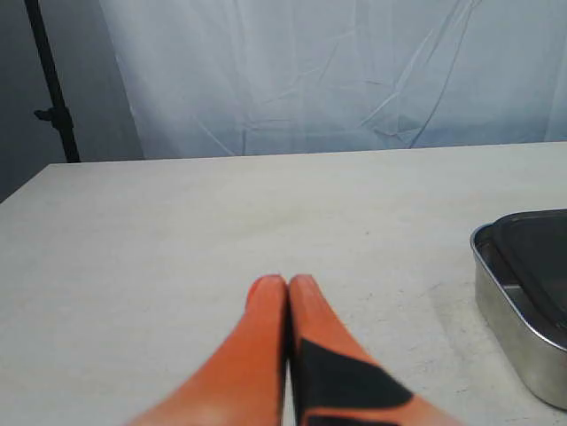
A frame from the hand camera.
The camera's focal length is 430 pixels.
| TCP vertical move in camera frame for the box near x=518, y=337 | down |
| L/R of the box w.r.t. gripper | right |
| forward fingertip travel left to the box (mm) | 143 |
